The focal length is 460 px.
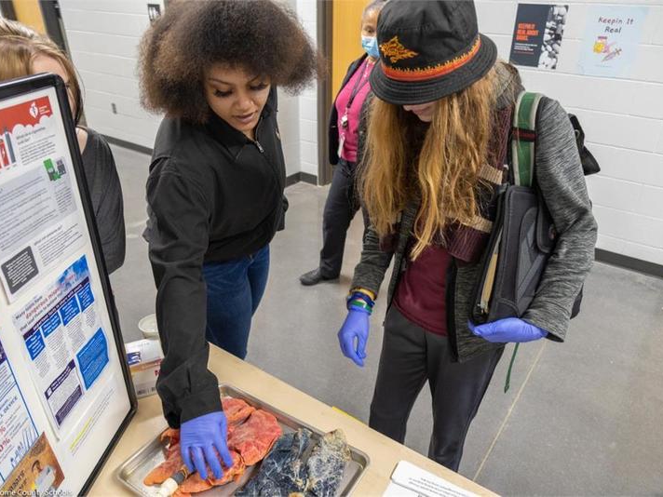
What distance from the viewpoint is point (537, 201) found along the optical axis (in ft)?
2.84

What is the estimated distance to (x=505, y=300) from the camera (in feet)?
2.94

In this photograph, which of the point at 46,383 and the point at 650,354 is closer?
the point at 46,383

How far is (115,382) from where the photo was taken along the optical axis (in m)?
0.83

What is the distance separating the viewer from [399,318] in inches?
44.1

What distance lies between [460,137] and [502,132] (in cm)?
10

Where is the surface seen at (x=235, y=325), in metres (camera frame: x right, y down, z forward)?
(-0.26, 0.21, 1.26)

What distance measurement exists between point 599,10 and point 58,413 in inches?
108

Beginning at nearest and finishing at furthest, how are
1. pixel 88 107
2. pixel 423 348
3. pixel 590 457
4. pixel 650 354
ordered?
1. pixel 423 348
2. pixel 590 457
3. pixel 650 354
4. pixel 88 107

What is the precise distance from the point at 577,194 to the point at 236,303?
2.76 feet

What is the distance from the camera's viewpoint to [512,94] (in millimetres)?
834

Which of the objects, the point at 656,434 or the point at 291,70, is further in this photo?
the point at 656,434

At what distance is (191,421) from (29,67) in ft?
2.48

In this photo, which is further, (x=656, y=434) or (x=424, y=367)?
(x=656, y=434)

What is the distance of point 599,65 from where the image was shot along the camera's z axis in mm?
2339

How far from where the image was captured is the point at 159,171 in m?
0.88

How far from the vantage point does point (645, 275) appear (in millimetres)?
2638

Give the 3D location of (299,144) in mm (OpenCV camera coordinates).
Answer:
(-260, -847, 3754)

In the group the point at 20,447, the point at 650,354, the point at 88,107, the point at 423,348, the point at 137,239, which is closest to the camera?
the point at 20,447

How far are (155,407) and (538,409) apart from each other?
4.85ft

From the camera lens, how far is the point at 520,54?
8.28 ft

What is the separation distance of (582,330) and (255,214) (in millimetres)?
1859

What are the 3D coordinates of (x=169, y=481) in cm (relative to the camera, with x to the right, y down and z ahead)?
(-27, 39, 77)
